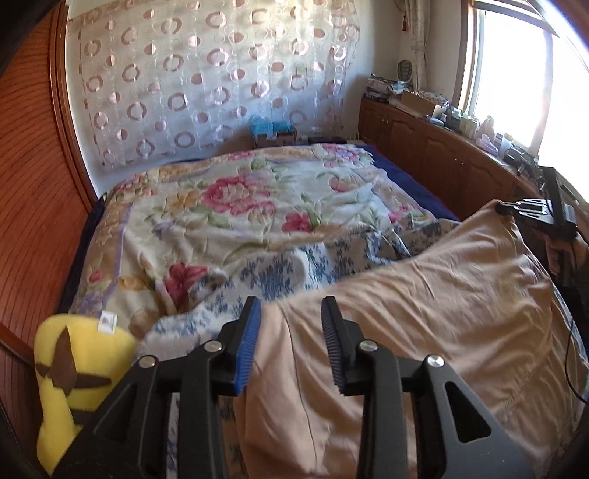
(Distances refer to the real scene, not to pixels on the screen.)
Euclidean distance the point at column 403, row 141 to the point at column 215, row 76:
1.50 m
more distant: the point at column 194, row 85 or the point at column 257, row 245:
the point at column 194, row 85
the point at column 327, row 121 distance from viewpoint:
1.76 m
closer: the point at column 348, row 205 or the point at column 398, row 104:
the point at column 348, row 205
